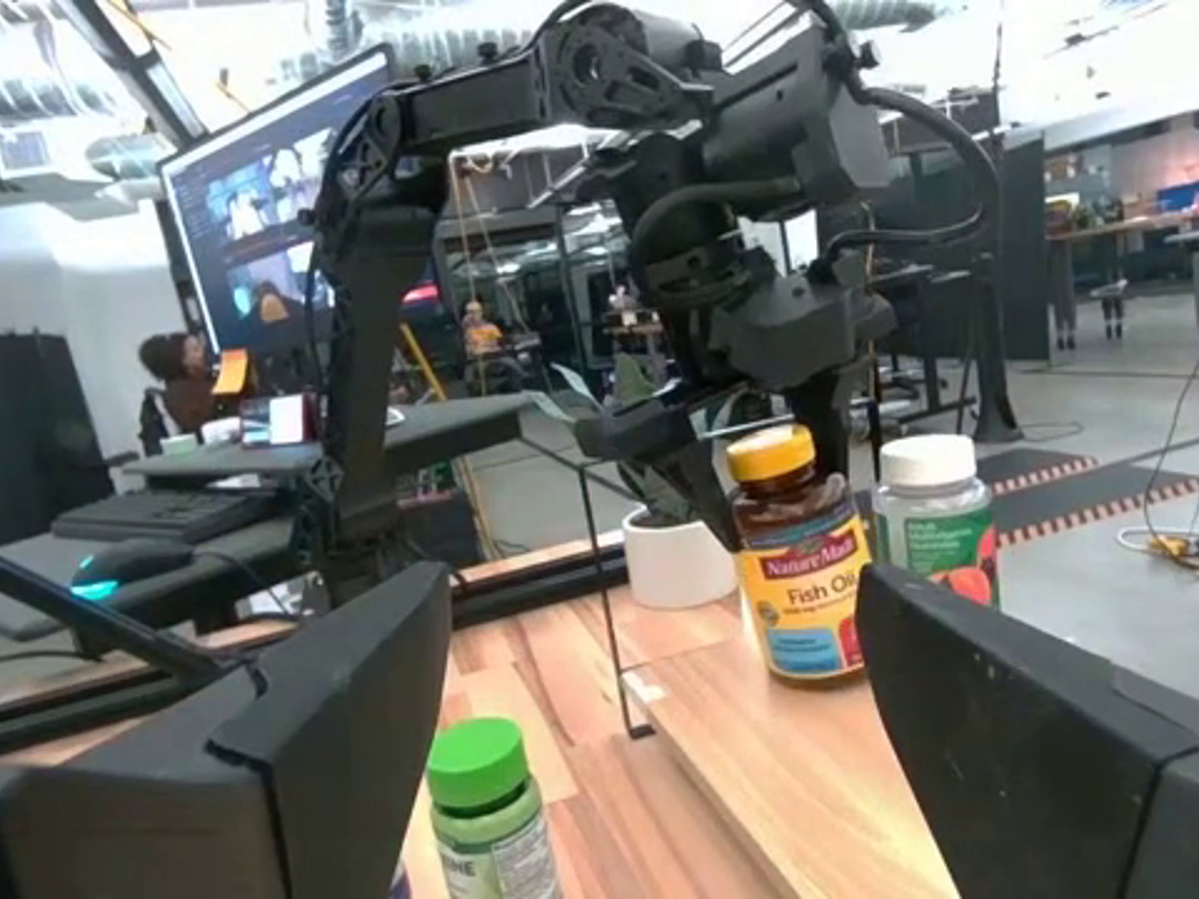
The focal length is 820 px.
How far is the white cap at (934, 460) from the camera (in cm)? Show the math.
Actual size ≈ 4.7 cm
Endpoints: (883, 460), (975, 460)
Size in pixels = 975 - 883 = 92 px
Depth = focal length × actual size / size in pixels = 820 × 4.7 / 92 = 41.9 cm
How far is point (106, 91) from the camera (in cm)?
379.3
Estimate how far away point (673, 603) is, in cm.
71.5
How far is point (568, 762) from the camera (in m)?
0.502
